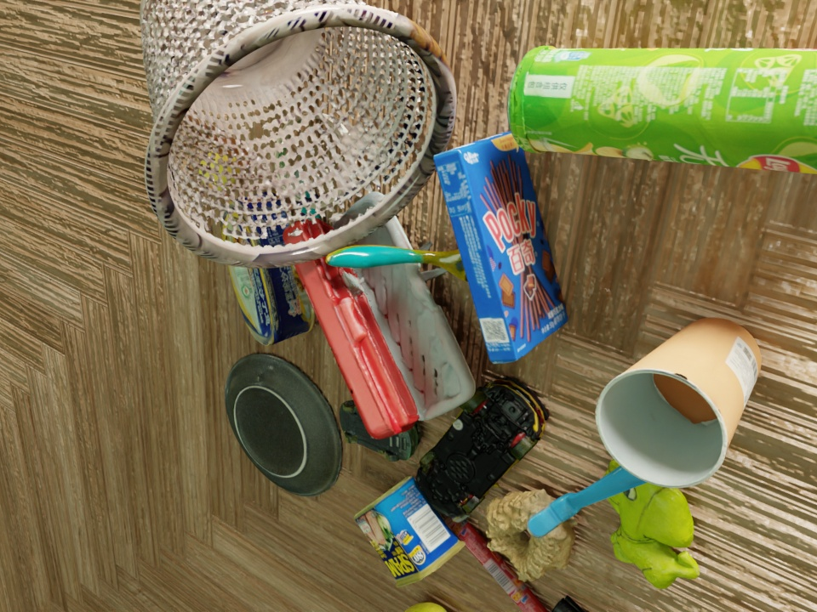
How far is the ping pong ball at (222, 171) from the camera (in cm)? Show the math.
Endpoints: (199, 172), (237, 172)
Real size ~ 3.8 cm
Size in pixels = 237 - 199 = 38 px
Focal length ~ 780 px
Distance = focal length * real size / size in pixels = 780 * 3.8 / 38 = 78.0 cm
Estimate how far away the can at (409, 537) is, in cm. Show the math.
Endpoints: (381, 495), (435, 570)
Real size ~ 9.1 cm
Size in pixels = sqrt((435 - 381)**2 + (570 - 495)**2) = 92 px
Distance = focal length * real size / size in pixels = 780 * 9.1 / 92 = 77.2 cm
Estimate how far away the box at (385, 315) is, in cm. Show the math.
Endpoints: (366, 237), (445, 413)
Real size ~ 16.6 cm
Size in pixels = sqrt((445 - 366)**2 + (413 - 237)**2) = 193 px
Distance = focal length * real size / size in pixels = 780 * 16.6 / 193 = 67.1 cm
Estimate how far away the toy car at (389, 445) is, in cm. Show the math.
Endpoints: (338, 412), (420, 441)
Real size ~ 8.5 cm
Size in pixels = sqrt((420 - 338)**2 + (441 - 412)**2) = 87 px
Distance = focal length * real size / size in pixels = 780 * 8.5 / 87 = 76.2 cm
